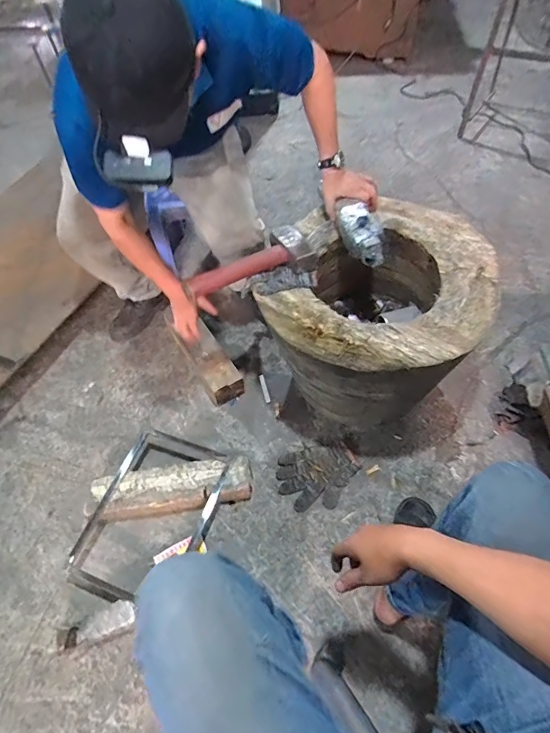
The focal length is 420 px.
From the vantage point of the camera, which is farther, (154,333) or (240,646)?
(154,333)

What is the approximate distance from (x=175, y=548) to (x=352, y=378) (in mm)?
567

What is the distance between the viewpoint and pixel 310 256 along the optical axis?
37.82 inches

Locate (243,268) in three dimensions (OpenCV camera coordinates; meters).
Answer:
(-0.072, -0.222, 0.965)

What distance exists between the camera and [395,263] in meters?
1.134

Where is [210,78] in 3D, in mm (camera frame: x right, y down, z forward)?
(-119, -534, 785)

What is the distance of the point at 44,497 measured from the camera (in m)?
1.085

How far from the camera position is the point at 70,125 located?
2.605ft

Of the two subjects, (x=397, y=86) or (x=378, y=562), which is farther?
(x=397, y=86)

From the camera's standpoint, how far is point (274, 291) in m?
0.929

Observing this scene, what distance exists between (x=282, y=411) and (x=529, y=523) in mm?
753

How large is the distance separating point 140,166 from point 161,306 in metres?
0.714

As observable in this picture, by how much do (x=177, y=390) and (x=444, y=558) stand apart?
939 mm

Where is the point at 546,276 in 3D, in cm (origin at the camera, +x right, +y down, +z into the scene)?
(91.3, -30.2, 142.7)

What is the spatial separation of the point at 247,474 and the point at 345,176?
0.771m

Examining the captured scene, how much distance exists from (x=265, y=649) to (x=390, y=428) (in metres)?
0.824

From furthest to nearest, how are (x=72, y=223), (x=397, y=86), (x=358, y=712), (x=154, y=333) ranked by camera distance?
(x=397, y=86), (x=154, y=333), (x=72, y=223), (x=358, y=712)

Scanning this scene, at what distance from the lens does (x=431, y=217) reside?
105.7 cm

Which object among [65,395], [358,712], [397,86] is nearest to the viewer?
[358,712]

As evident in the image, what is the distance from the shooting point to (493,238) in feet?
5.498

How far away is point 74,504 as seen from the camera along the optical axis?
1.068 meters

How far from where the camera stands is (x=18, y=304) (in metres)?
1.596
